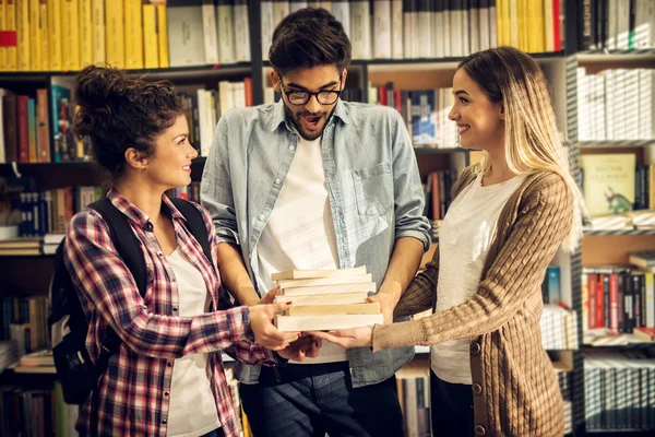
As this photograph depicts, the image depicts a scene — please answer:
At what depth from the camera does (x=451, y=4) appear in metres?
2.55

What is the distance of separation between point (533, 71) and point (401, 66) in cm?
135

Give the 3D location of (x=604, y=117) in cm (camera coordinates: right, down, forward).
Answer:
(119, -43, 261)

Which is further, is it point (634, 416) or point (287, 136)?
point (634, 416)

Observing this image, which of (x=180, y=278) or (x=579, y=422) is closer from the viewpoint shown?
(x=180, y=278)

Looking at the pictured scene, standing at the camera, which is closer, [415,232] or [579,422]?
[415,232]

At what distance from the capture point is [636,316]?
8.86 ft

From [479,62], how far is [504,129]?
163 millimetres

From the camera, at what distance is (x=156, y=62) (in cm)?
257

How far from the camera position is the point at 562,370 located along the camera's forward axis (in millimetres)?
2629

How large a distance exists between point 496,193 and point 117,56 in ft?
6.15

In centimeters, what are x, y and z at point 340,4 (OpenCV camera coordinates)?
(5, -88, 251)

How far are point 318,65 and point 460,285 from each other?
1.95 ft

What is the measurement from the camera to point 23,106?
104 inches

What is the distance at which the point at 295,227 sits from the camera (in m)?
1.45

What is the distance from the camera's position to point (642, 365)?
2670 millimetres

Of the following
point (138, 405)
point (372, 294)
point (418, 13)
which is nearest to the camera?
point (138, 405)

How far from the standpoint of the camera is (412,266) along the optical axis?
1476 millimetres

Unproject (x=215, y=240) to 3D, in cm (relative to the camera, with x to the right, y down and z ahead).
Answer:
(-26, 5, 142)

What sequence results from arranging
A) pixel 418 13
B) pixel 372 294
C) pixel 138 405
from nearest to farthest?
1. pixel 138 405
2. pixel 372 294
3. pixel 418 13

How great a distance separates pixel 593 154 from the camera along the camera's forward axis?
2869 mm

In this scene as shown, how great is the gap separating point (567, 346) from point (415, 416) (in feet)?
2.36

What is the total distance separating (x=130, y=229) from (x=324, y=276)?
0.41 m
